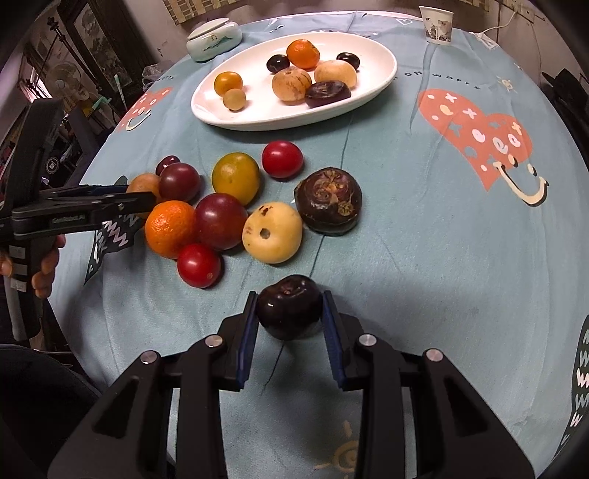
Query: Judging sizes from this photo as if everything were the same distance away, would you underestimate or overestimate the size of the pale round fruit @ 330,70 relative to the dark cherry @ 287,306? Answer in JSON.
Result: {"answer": "underestimate"}
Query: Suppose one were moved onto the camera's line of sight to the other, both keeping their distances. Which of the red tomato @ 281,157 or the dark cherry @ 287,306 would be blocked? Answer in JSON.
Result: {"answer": "the red tomato"}
